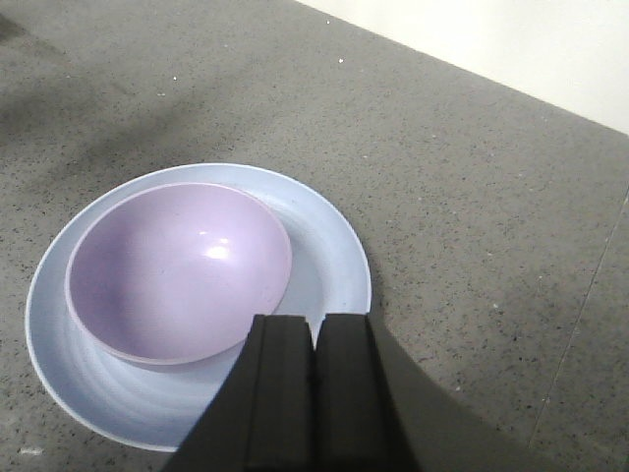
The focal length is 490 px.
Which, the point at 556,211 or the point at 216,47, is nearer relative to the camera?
the point at 556,211

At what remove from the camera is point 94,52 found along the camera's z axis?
56.1 cm

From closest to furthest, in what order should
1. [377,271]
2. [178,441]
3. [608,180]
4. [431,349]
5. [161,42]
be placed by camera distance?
1. [178,441]
2. [431,349]
3. [377,271]
4. [608,180]
5. [161,42]

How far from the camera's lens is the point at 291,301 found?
35.4cm

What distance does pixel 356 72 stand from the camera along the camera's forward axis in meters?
0.58

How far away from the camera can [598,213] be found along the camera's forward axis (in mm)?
451

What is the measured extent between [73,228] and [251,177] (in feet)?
0.46

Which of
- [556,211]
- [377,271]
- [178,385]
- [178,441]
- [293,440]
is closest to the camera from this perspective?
[293,440]

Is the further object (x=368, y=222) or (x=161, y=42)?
(x=161, y=42)

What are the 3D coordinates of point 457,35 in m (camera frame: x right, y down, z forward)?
(0.169, -0.218, 0.582)

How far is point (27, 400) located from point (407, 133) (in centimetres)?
39.7

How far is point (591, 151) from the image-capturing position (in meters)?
0.51

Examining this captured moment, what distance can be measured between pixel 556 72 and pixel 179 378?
0.49 m

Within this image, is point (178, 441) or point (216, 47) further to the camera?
point (216, 47)

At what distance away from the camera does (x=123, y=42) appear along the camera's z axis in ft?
1.90

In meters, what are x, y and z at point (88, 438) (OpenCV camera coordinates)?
(-0.133, 0.129, 0.291)

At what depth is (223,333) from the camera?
1.082 ft

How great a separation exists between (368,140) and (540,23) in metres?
0.23

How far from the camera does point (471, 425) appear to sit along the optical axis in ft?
0.24

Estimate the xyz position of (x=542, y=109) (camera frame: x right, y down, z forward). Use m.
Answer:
(0.257, -0.124, 0.556)

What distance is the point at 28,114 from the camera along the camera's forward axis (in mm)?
479

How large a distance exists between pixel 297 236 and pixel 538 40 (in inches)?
14.07

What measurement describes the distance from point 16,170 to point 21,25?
264mm
